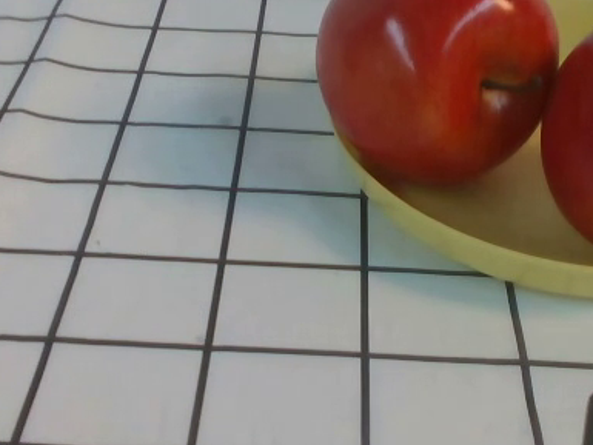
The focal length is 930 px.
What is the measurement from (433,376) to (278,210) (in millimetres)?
94

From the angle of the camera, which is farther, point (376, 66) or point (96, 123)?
point (96, 123)

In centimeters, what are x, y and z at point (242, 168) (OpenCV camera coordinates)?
(-2.1, -2.1, 36.3)

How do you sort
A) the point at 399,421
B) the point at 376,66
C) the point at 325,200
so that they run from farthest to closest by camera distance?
the point at 325,200, the point at 376,66, the point at 399,421

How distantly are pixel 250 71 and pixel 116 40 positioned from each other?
6.9cm

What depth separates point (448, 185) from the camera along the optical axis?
0.348m

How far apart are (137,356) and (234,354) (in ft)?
0.099

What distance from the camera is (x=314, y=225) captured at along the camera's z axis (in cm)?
33.6

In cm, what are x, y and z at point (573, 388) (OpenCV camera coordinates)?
(8.3, 5.0, 27.7)

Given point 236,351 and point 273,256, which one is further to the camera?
point 273,256

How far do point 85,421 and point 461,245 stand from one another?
0.130 m

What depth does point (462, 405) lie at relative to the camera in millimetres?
272

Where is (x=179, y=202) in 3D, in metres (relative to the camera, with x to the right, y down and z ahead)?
(-0.044, -0.007, 0.347)

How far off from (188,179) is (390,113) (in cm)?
9.1

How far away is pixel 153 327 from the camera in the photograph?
297 millimetres

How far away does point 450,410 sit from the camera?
0.270 meters

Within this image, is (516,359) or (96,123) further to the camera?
(96,123)

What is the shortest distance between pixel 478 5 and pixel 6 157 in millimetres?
190

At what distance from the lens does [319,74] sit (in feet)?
1.088

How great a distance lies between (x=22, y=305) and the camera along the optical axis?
305 mm

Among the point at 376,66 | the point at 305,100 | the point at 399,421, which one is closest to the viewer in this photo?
the point at 399,421

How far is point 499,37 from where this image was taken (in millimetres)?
298

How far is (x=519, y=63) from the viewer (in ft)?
0.997
